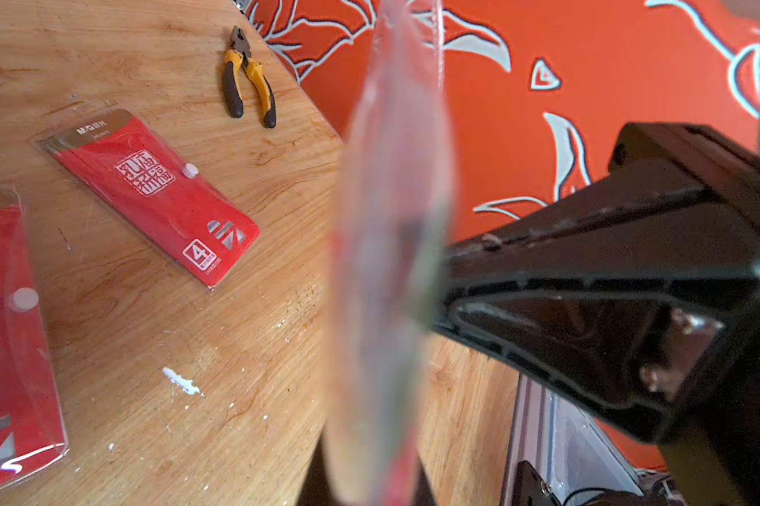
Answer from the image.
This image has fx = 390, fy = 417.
**Determine whether the red packet at (x=112, y=153) is narrower than 6.3 inches.**
Yes.

**which one closer to camera, the pliers or the red packet at (x=112, y=153)?**
The red packet.

**I'd like to know the distance between the red packet at (x=112, y=153) and the pliers at (x=238, y=55). No need to be exact. Don't use digits.**
Nine inches.

